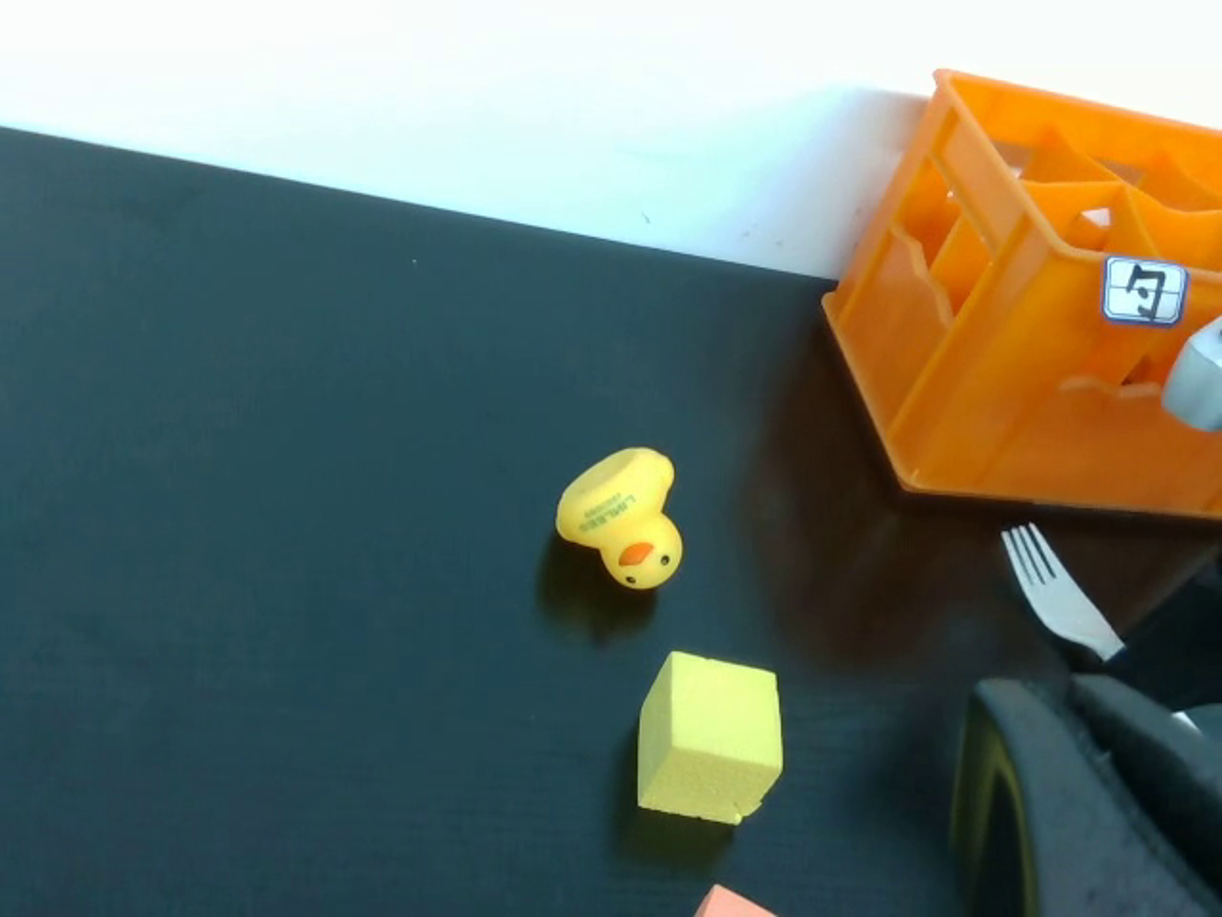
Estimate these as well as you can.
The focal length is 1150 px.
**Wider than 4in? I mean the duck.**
no

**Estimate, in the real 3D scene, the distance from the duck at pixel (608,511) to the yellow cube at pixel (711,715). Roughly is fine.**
4in

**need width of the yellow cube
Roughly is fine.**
2in

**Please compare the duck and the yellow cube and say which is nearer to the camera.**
the yellow cube

